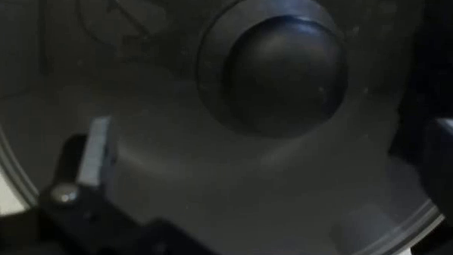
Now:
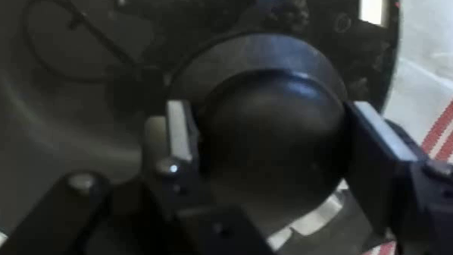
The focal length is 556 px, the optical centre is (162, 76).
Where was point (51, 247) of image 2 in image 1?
on the gripper
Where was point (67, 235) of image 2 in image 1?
on the gripper
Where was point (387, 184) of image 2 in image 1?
on the gripper
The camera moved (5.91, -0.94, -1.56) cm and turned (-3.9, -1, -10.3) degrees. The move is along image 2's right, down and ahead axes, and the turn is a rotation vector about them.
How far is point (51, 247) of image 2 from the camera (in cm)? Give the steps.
Match in image 1: it moves with the camera, so can't triangulate
Depth ≈ 9.8 cm
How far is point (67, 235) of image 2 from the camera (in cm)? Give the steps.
Match in image 1: it moves with the camera, so can't triangulate
Depth ≈ 10.0 cm
